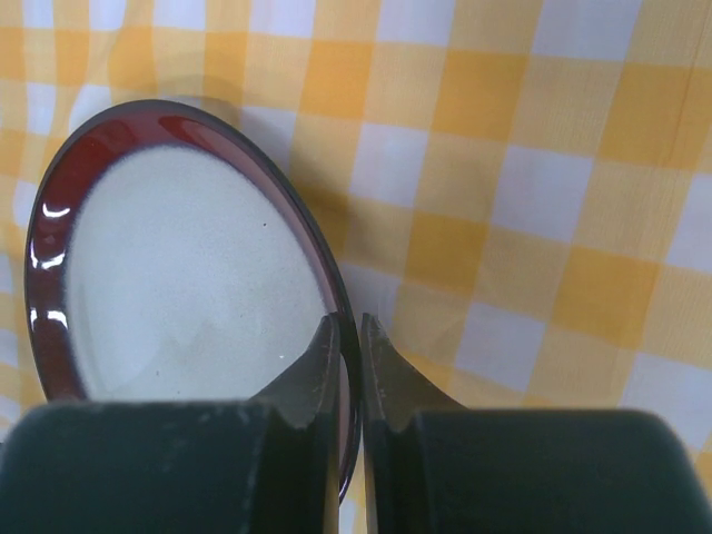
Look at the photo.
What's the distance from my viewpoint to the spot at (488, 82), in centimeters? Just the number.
14.0
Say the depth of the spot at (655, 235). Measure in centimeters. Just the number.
12.7
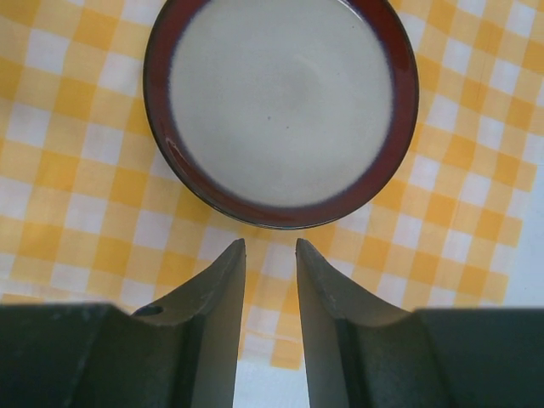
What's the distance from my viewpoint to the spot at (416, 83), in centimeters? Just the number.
25.6
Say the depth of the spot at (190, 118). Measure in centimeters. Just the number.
24.2
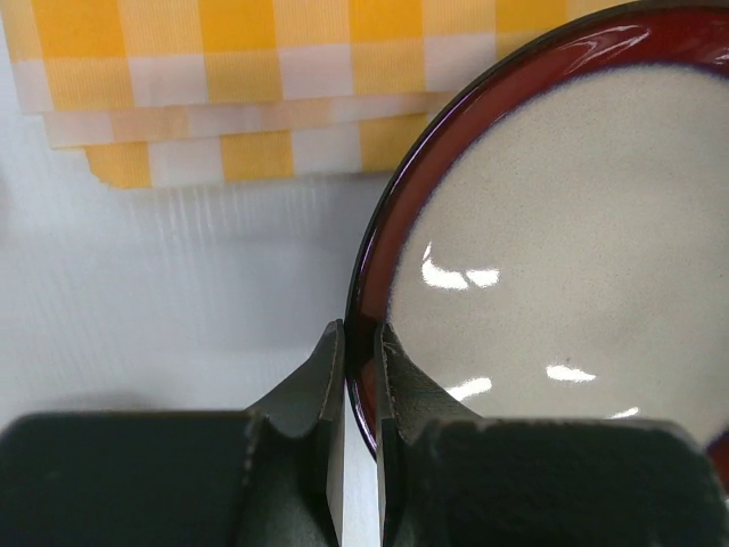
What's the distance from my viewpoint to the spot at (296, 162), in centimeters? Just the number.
15.8
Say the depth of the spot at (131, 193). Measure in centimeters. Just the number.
16.3
